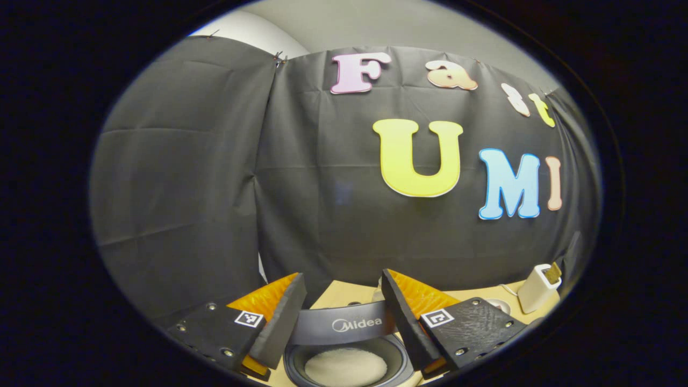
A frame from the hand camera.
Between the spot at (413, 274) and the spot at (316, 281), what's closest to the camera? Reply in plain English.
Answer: Of the spot at (413, 274) and the spot at (316, 281), nearest the camera position is the spot at (413, 274).
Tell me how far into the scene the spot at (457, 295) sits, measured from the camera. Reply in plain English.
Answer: The estimated depth of the spot at (457, 295) from the camera is 493 mm.
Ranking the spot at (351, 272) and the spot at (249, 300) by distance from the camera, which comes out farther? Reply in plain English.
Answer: For the spot at (351, 272) versus the spot at (249, 300), the deeper object is the spot at (351, 272).
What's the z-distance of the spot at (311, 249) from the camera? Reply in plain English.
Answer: From the viewpoint of this photo, the spot at (311, 249) is 710 mm away.
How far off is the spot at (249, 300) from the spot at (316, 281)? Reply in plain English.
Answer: The Euclidean distance from the spot at (316, 281) to the spot at (249, 300) measures 765 mm.
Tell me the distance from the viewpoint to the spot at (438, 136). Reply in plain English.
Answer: Measured from the camera, the spot at (438, 136) is 554 mm away.
